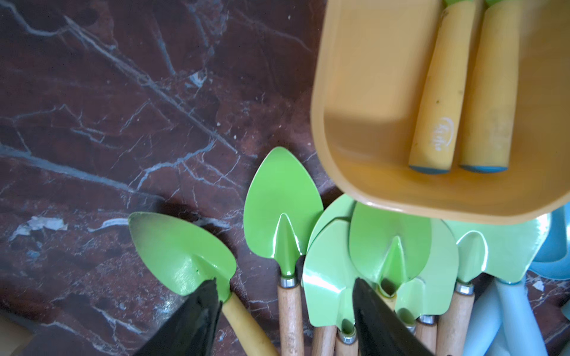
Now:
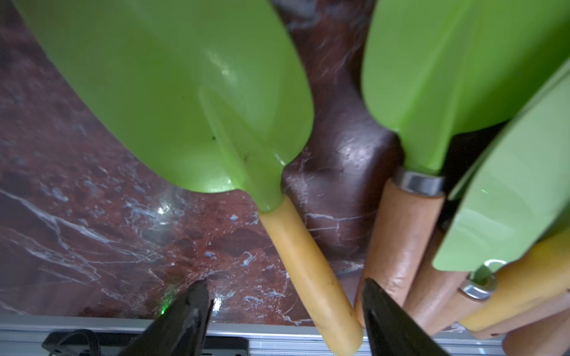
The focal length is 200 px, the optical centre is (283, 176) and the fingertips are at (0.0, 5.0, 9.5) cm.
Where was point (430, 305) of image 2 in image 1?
[321, 351]
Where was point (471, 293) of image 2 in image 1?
[344, 340]
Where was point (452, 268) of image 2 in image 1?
[322, 324]
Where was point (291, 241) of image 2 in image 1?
[236, 318]
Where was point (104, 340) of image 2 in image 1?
out of view
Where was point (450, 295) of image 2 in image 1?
[333, 343]
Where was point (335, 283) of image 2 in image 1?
[266, 342]
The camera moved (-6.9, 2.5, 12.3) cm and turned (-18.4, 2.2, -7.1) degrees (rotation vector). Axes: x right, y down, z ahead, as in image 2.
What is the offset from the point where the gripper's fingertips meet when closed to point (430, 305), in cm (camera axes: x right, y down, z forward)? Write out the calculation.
In image 1: (321, 351)
Lens distortion: small
With the camera's turn undone = (321, 351) rotated by (18.4, -2.2, 7.1) degrees = (293, 262)
Shift in x = 293 - 430 = -137 px
Pixels from centre = 293 - 283 = 10 px
Depth = (focal length * move right - pixels from centre * move ahead) / shift = (200 * (-6.9) - 10 * 12.3) / (-137) = (-1380 - 123) / (-137) = -1503 / (-137) = 11.0 cm
Right of the camera ≈ 8.1 cm
Down from the camera ≈ 6.7 cm
Offset = (right, down, depth) - fingertips = (8.1, 6.7, 11.0) - (0.0, 5.0, 9.5) = (8.1, 1.7, 1.5) cm
Would closing now pinch that exact spot? no
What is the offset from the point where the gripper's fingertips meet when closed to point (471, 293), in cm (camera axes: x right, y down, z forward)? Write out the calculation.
In image 1: (344, 340)
Lens distortion: small
With the camera's turn undone = (344, 340) rotated by (18.4, -2.2, 7.1) degrees = (312, 256)
Shift in x = 312 - 471 = -159 px
Pixels from centre = 312 - 283 = 29 px
Depth = (focal length * move right - pixels from centre * move ahead) / shift = (200 * (-6.9) - 29 * 12.3) / (-159) = (-1380 - 356.7) / (-159) = -1736.7 / (-159) = 10.9 cm
Right of the camera ≈ 10.3 cm
Down from the camera ≈ 6.0 cm
Offset = (right, down, depth) - fingertips = (10.3, 6.0, 10.9) - (0.0, 5.0, 9.5) = (10.3, 1.0, 1.4) cm
Would closing now pinch that exact spot? no
